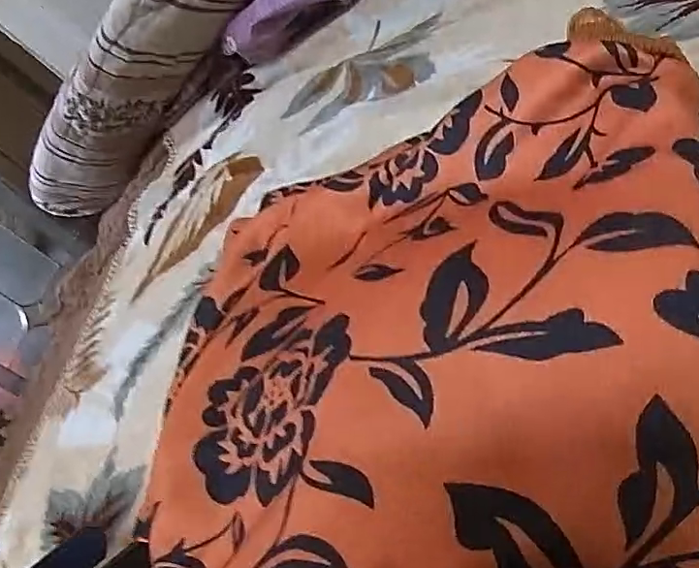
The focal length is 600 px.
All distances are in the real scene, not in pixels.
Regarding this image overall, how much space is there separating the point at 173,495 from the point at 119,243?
0.477 meters

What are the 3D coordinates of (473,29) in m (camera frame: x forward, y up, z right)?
(0.409, 0.193, 0.082)

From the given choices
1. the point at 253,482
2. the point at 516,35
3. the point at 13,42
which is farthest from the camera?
the point at 13,42

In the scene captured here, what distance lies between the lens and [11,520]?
17.47 inches

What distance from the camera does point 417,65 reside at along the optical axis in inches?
16.55

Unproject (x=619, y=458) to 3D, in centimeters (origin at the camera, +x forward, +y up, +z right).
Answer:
(11.7, -3.7, 5.9)

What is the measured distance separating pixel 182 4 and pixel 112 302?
0.286m

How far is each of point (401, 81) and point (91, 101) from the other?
0.360m

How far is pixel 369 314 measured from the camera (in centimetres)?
18.8

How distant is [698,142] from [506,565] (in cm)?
15.2

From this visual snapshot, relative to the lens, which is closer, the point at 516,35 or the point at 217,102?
the point at 516,35

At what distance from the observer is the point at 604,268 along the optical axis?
14.7 cm

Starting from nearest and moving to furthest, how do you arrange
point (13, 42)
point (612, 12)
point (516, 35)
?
point (612, 12) → point (516, 35) → point (13, 42)

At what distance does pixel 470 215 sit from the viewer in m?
0.202

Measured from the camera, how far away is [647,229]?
151 mm

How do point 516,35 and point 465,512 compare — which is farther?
point 516,35

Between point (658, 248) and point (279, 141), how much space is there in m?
0.379

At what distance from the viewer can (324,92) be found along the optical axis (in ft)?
1.587

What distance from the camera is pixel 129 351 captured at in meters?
0.453

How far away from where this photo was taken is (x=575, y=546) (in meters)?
0.110

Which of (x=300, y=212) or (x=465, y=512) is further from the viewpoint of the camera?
(x=300, y=212)

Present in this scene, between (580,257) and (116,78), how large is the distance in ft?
1.798

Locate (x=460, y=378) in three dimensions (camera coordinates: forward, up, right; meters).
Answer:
(0.151, -0.024, 0.029)
